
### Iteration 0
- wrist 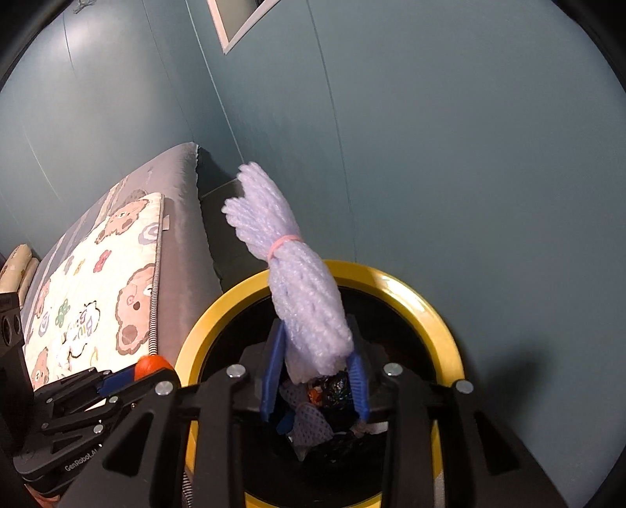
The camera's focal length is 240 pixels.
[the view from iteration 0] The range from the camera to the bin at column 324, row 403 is 13.0 in.

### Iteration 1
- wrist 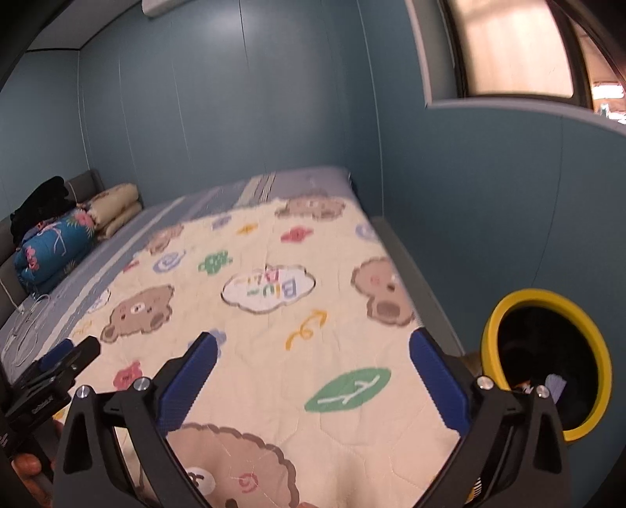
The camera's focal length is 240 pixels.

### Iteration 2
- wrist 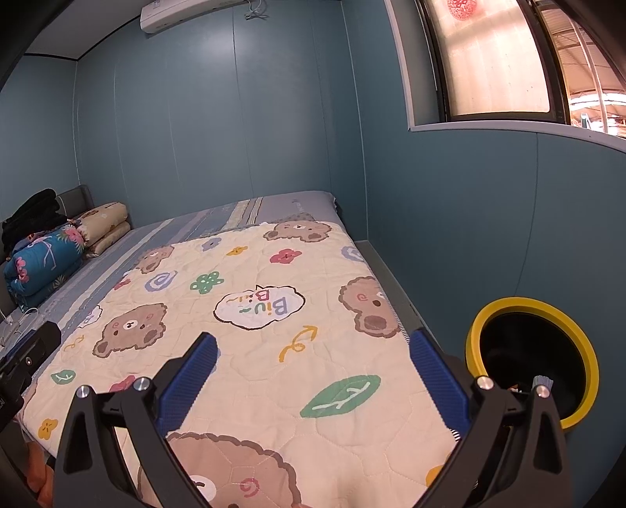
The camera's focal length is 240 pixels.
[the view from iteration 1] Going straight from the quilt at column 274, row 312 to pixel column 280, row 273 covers 4.4 in.
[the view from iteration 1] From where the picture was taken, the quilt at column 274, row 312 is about 16.3 in away.
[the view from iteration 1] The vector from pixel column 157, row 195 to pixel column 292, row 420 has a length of 85.9 in.
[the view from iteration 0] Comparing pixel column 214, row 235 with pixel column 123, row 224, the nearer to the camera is pixel column 123, row 224.
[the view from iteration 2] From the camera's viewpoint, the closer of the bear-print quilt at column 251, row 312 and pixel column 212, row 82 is the bear-print quilt at column 251, row 312.
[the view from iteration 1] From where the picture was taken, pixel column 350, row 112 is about 57.5 in away.
